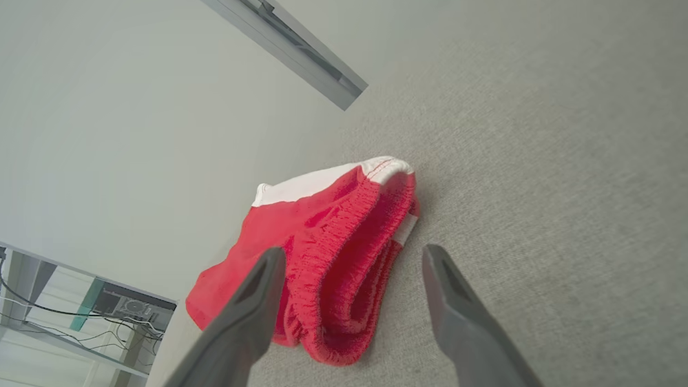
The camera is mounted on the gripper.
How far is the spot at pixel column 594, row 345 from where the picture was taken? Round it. 4 in
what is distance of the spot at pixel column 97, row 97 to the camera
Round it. 27 in
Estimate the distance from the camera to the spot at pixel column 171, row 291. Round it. 46 in
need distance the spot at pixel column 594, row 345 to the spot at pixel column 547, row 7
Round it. 7 in
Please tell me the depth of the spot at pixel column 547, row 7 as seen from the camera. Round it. 8 in
